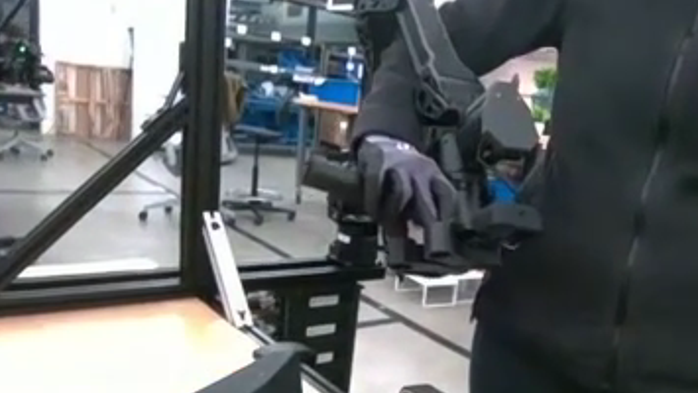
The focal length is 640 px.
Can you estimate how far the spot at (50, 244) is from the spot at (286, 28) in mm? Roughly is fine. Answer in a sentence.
The distance is about 4386 millimetres.
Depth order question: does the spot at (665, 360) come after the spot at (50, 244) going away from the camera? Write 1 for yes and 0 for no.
0
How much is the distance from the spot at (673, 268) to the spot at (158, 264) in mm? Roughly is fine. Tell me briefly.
626 millimetres
